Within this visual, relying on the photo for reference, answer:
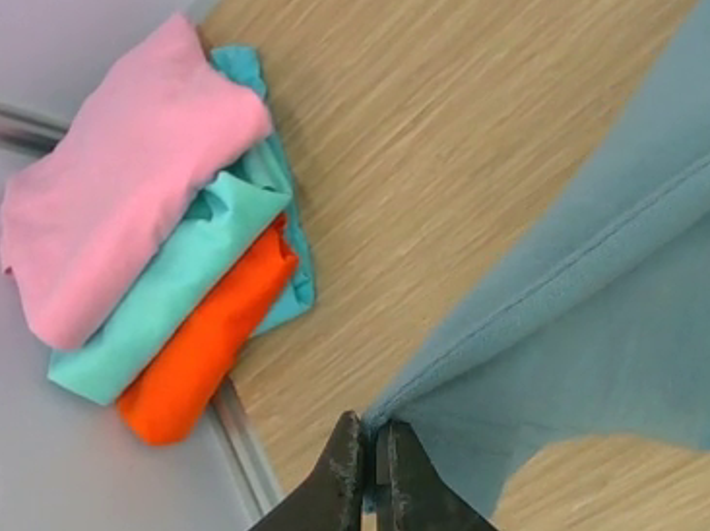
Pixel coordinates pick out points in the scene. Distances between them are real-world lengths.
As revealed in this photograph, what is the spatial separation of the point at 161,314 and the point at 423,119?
223mm

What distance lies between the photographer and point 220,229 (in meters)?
0.505

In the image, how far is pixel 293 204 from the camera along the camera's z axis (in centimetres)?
56.8

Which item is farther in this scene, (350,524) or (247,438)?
(247,438)

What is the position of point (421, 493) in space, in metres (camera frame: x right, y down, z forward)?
(0.009, 0.030, 0.099)

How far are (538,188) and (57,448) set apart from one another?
0.373 meters

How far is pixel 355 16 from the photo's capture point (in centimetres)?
56.8

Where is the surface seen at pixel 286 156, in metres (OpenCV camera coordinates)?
(-0.051, -0.082, 0.590)

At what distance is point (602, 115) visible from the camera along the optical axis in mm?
454

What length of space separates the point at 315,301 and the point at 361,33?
19.5cm

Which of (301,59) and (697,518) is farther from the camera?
(301,59)

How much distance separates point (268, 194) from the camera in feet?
1.680

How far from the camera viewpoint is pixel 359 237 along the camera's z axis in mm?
544

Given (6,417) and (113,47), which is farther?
(113,47)

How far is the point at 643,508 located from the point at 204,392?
319 millimetres

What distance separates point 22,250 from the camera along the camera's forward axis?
1.838 ft

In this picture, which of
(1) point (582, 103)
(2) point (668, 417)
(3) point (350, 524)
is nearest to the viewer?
(3) point (350, 524)

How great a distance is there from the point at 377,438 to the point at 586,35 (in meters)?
0.398

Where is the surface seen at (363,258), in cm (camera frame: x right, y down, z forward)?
(0.7, -0.4, 53.9)

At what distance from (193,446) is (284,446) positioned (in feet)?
0.362

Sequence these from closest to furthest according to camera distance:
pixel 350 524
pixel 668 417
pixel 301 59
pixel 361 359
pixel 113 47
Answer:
pixel 350 524 → pixel 668 417 → pixel 361 359 → pixel 301 59 → pixel 113 47

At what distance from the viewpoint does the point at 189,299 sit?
52.5 centimetres

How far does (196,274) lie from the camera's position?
51.6 centimetres
